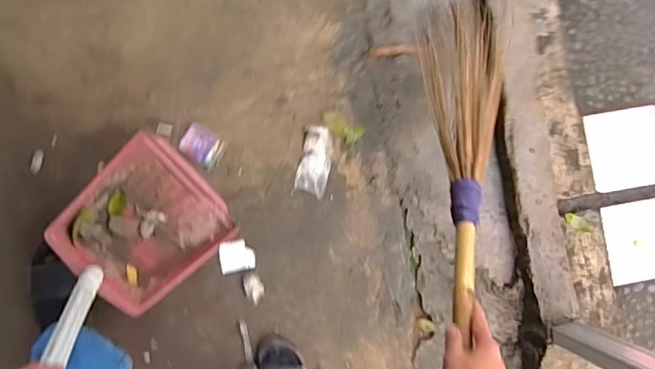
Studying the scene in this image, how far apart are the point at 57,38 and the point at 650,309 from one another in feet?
5.085

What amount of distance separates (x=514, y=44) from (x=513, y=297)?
1.971 ft

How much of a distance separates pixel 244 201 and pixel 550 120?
2.583ft

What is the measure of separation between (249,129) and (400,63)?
1.305 feet

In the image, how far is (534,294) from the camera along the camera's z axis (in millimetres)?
1140

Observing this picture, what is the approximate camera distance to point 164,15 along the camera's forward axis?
110.9 cm

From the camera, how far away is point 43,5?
1087 mm

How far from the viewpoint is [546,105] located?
1239 mm

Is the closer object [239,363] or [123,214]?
[123,214]

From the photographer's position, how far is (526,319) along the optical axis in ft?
3.829

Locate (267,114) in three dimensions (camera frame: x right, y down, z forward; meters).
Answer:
(-0.139, -0.163, 1.145)

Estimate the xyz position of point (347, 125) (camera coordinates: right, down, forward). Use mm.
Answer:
(47, -139, 1157)

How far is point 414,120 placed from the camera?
1.201 m

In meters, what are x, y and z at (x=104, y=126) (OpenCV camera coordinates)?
(-0.497, -0.128, 1.097)

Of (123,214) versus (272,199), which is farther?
(272,199)

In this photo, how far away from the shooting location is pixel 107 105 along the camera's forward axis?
1.093 m

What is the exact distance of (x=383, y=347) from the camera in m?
1.168

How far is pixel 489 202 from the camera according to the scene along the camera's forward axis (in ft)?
3.931

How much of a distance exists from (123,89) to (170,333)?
556 millimetres

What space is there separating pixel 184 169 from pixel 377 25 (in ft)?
1.850

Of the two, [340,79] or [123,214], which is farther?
[340,79]
